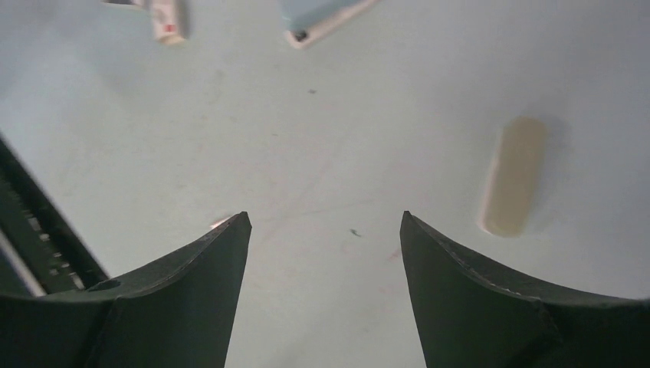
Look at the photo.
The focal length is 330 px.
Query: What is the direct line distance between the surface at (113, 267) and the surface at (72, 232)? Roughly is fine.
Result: 8 cm
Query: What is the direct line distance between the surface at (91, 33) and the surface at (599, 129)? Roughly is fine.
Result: 59 cm
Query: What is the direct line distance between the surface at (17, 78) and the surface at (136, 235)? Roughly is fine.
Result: 29 cm
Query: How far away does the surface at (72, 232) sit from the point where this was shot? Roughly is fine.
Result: 42 cm
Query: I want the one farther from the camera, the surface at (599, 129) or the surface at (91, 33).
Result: the surface at (91, 33)
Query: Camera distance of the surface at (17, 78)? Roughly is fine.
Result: 44 cm
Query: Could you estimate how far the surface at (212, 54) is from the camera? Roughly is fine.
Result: 39 cm
